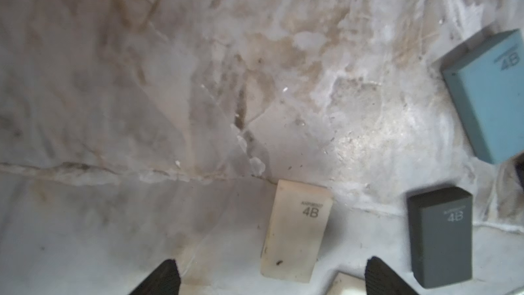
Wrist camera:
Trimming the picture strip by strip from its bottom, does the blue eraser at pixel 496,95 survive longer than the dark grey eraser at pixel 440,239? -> yes
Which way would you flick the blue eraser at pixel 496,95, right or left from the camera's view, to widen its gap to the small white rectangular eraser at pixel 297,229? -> right
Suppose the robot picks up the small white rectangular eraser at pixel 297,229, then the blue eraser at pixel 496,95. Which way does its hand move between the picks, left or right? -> right
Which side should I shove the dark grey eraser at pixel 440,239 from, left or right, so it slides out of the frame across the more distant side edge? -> right
